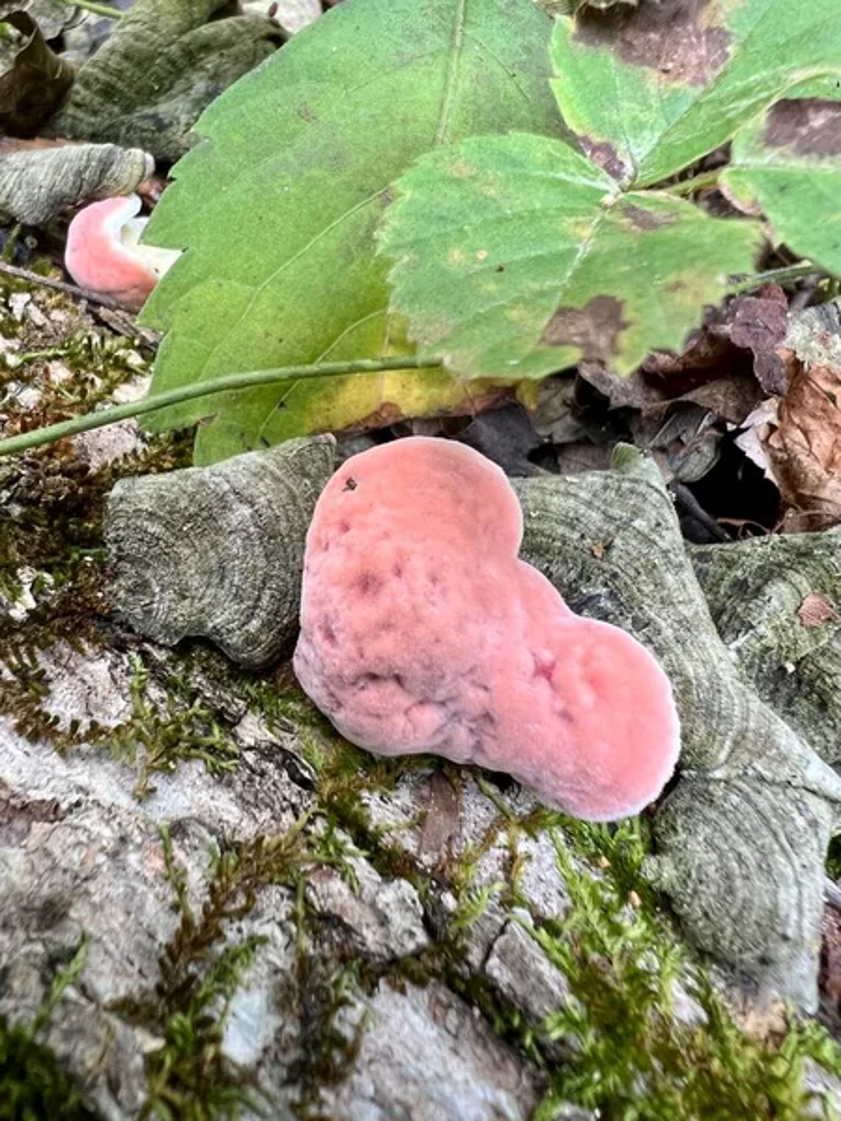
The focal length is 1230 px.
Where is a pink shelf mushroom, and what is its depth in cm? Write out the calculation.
Pixel: (471, 639)
Endpoints: (318, 501), (651, 800)
Apparent span = √((651 - 318)² + (800 - 501)²) = 448 px
Actual span ≈ 6.0 cm
Distance = focal length · actual span / apparent span = 1230 · 6.0 / 448 = 16.5 cm
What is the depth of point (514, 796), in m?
0.179
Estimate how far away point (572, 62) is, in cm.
17.8
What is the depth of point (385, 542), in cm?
16.2
